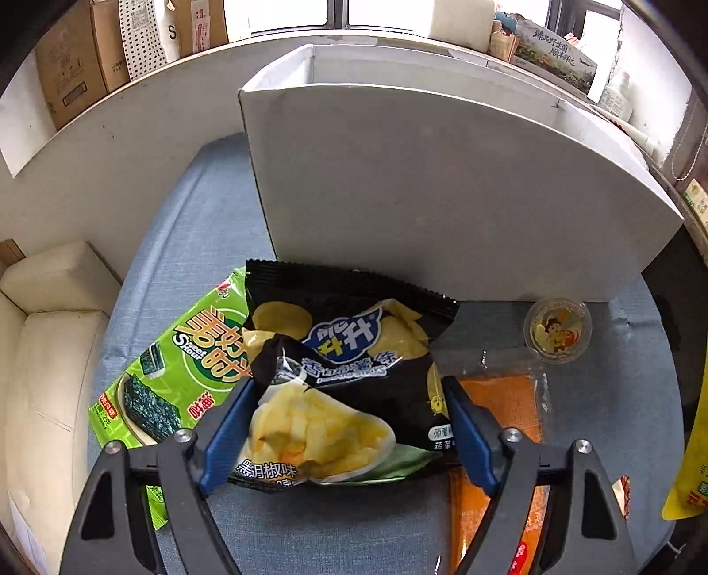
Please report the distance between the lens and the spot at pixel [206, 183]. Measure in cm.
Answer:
From the viewpoint of this photo, the spot at pixel [206, 183] is 22.7 cm away.
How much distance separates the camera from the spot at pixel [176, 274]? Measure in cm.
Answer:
Seen from the camera, the spot at pixel [176, 274] lies at a depth of 16.8 cm.
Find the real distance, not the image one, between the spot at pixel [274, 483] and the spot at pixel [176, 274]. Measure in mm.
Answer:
The Euclidean distance from the spot at pixel [274, 483] to the spot at pixel [176, 274] measures 159 mm.
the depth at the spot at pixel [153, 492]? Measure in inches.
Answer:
The spot at pixel [153, 492] sits 3.4 in from the camera.
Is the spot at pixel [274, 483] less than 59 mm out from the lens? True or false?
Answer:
false
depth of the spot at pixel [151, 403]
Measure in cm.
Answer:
Measured from the camera, the spot at pixel [151, 403] is 10.6 cm away.
